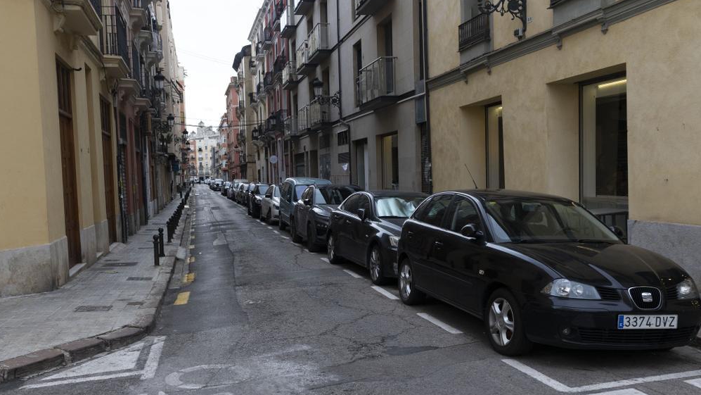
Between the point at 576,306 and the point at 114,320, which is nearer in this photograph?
the point at 576,306

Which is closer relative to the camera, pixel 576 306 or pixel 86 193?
pixel 576 306

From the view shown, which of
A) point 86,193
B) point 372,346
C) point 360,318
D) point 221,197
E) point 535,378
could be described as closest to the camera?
point 535,378

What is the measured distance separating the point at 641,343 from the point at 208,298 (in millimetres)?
6049

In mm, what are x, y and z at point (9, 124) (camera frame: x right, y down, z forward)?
(-4858, -1035, 8453)

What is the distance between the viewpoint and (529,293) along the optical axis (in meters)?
5.04

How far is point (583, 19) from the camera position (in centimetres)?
968

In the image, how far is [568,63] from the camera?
33.9 ft

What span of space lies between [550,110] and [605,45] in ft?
6.10

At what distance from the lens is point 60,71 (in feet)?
36.4

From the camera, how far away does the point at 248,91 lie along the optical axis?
6680 centimetres

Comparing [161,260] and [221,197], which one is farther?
[221,197]

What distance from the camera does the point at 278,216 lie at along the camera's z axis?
67.9ft

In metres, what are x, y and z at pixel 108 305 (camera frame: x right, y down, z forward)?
(-3.25, 1.46, 7.98)

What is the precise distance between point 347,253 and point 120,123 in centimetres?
1162

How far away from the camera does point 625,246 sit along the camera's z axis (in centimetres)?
582

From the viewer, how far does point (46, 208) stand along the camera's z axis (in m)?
8.80

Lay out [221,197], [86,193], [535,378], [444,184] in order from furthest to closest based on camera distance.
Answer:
1. [221,197]
2. [444,184]
3. [86,193]
4. [535,378]

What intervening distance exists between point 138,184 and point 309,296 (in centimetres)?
1700

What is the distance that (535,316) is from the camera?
16.3ft

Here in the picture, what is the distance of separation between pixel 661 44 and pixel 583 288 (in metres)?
5.09

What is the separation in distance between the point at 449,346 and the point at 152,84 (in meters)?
29.1

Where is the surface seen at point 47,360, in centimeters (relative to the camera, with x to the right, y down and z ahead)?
(-285, 153, 560)
